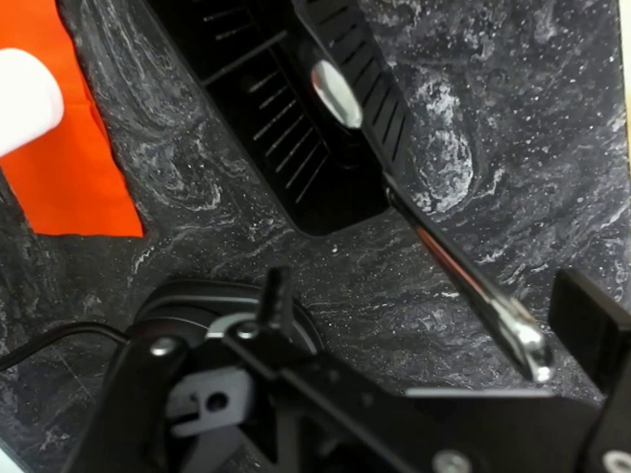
Q: Can you tell how far pixel (622, 89) is from the camera in centimeters? No need to be exact. Leave out the unit.
A: 27
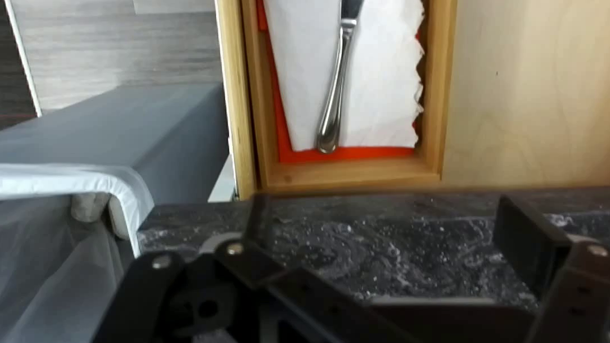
Q: Can you tell how far the butter knife seen at (343, 56) is from the camera in centimeters? No need to be exact. Leave out the unit.
A: 36
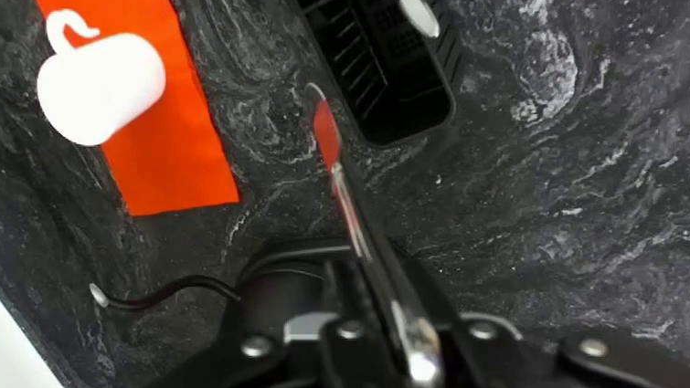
Q: Can you tell how far pixel (574, 162) is from the camera in centimeters? No need to be exact. Leave out the unit.
A: 51
